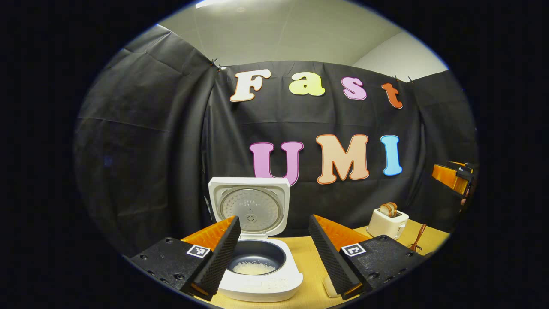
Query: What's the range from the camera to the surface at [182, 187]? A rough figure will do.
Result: 547 mm
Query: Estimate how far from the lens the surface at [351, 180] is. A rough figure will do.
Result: 668 mm
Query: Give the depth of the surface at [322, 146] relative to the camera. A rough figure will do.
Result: 683 mm
